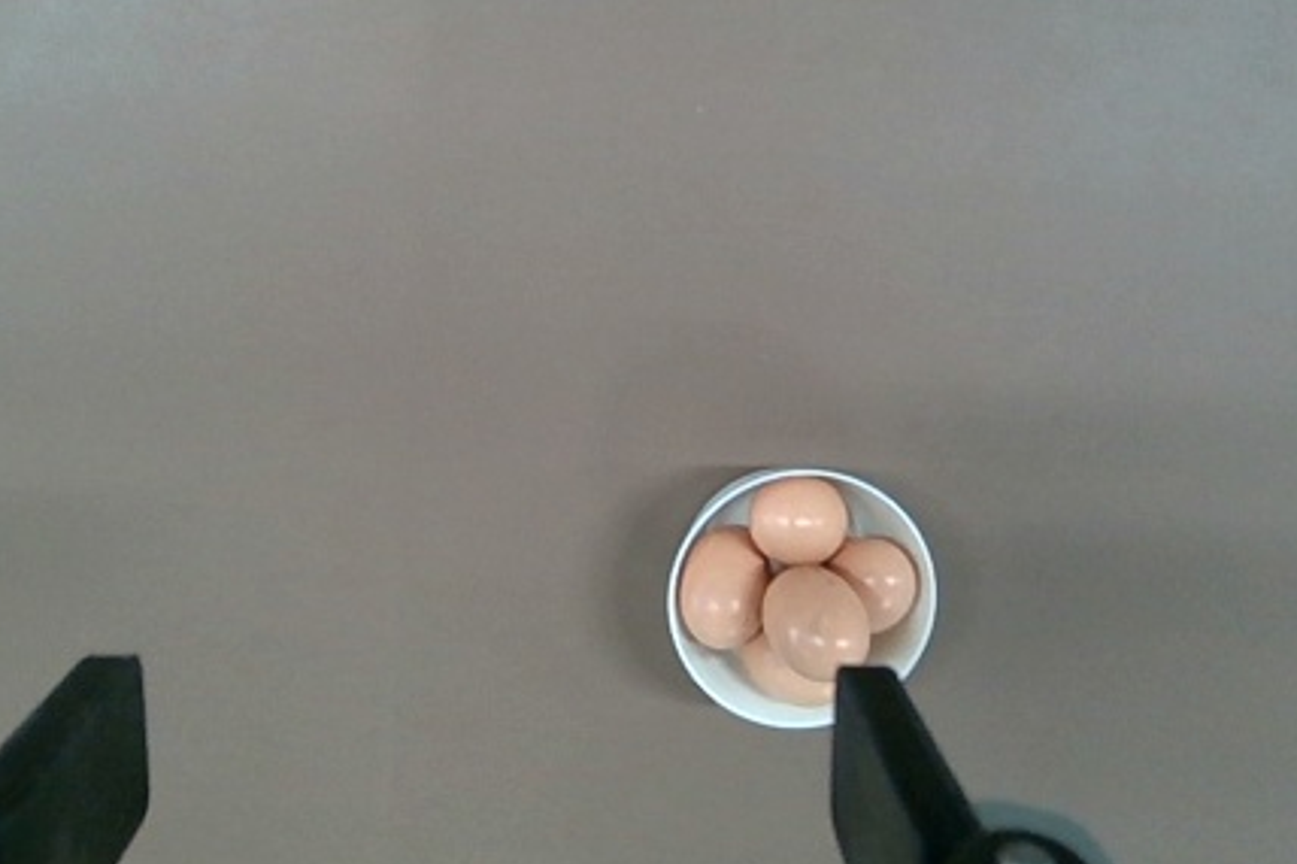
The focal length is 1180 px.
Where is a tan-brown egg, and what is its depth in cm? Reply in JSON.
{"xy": [801, 516], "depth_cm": 50.8}
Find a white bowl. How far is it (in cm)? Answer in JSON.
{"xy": [877, 513], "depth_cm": 53.0}
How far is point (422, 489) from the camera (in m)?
0.55
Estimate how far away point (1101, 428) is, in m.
0.56
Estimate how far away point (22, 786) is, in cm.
11.8
